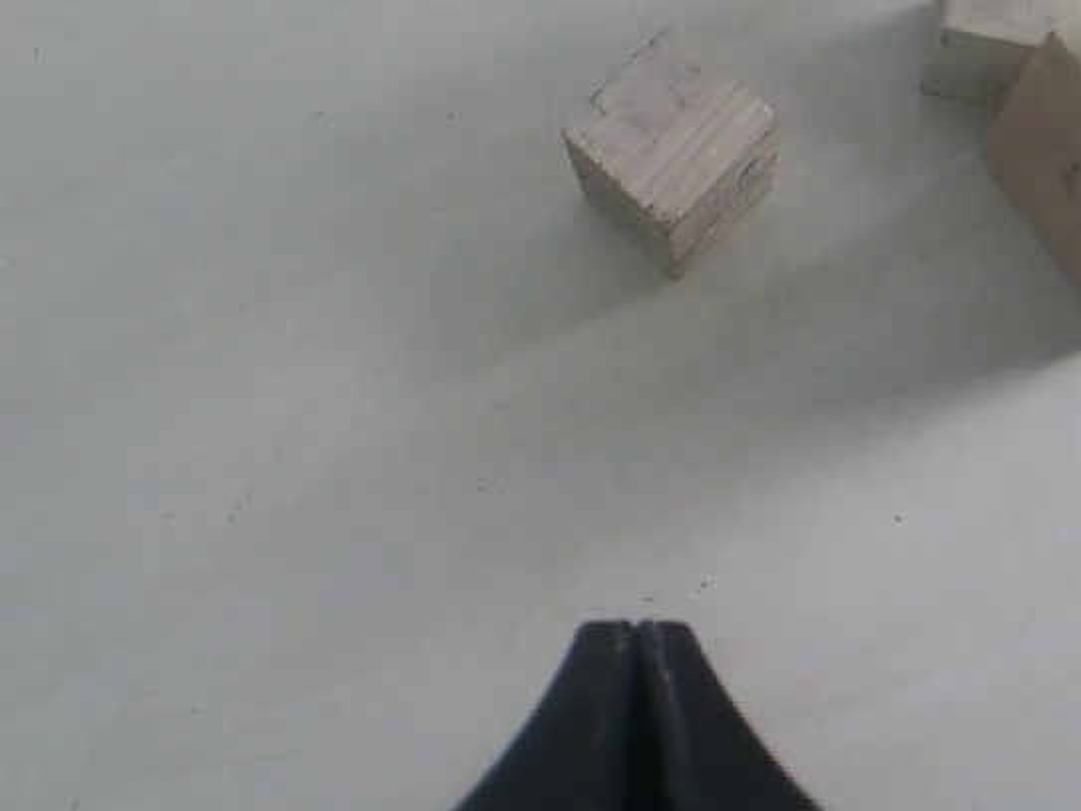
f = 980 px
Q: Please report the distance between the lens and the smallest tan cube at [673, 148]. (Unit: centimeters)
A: 30.7 centimeters
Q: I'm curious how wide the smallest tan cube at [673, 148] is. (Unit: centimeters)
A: 6.3 centimeters
